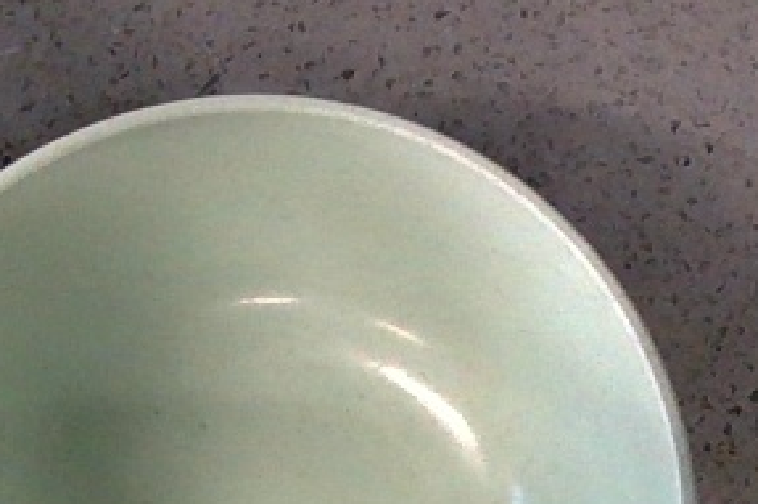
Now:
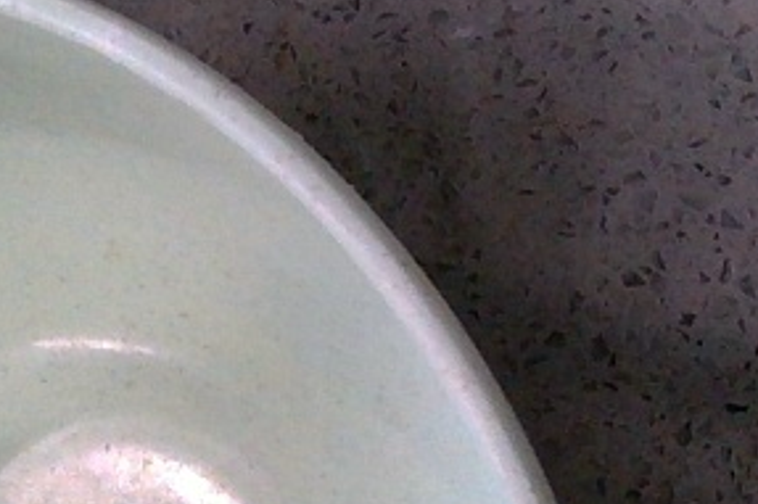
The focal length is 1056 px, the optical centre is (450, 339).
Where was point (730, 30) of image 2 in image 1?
[636, 214]
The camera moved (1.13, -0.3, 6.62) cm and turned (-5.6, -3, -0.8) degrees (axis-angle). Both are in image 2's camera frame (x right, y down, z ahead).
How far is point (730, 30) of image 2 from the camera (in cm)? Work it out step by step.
In image 1: (636, 214)
Lens distortion: small
With the camera's turn undone = (636, 214) rotated by (5.6, 3, 0.8) degrees = (700, 109)
Parallax in y = 109 − 30 = 79 px
Pixels from centre = 109 − 339 = -230 px
Depth = (focal length × move down − pixels from centre × move ahead) ÷ parallax = (1056 × (-0.3) − (-230) × 6.62) ÷ 79 = (-316.8 − (-1522.6)) ÷ 79 = 1205.8 ÷ 79 = 15.3 cm
